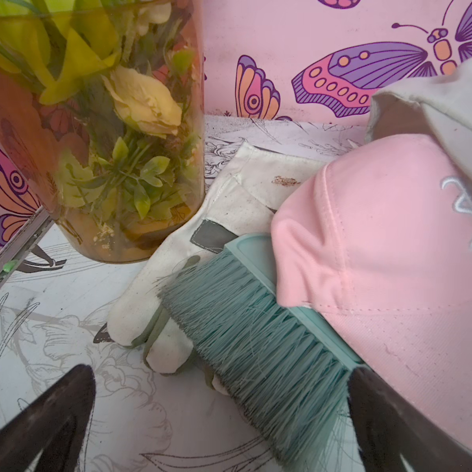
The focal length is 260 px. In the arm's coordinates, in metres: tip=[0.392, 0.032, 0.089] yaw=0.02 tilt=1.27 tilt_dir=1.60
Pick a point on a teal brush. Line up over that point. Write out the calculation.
Teal brush: at (249, 335)
Where the gripper would land: (224, 432)
Offset right in the picture ≈ 0.016 m
Offset up in the picture ≈ 0.042 m
Picture right, in the arm's axes = (cos(yaw), sin(yaw)) = (cos(0.02), sin(0.02)) = (1.000, 0.020)
Picture up, in the arm's axes = (-sin(yaw), cos(yaw)) = (-0.020, 1.000)
Move = offset right × picture right + offset up × picture up = 0.016 × (1.000, 0.020) + 0.042 × (-0.020, 1.000) = (0.015, 0.042) m
Target = tip + move = (0.392, 0.032) + (0.015, 0.042) = (0.407, 0.074) m
Distance to move = √(0.015² + 0.042²) = 0.045 m
Lined up to begin with (within 0.02 m)? 0.045 ≥ 0.02, so no
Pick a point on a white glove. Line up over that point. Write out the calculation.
White glove: at (224, 196)
Where the gripper would land: (224, 432)
Offset right in the picture ≈ 0.002 m
Offset up in the picture ≈ 0.179 m
Picture right, in the arm's axes = (cos(yaw), sin(yaw)) = (cos(0.02), sin(0.02)) = (1.000, 0.020)
Picture up, in the arm's axes = (-sin(yaw), cos(yaw)) = (-0.020, 1.000)
Move = offset right × picture right + offset up × picture up = 0.002 × (1.000, 0.020) + 0.179 × (-0.020, 1.000) = (-0.002, 0.179) m
Target = tip + move = (0.392, 0.032) + (-0.002, 0.179) = (0.390, 0.211) m
Distance to move = √((-0.002)² + 0.179²) = 0.179 m
Lined up to begin with (within 0.02 m)? 0.179 ≥ 0.02, so no
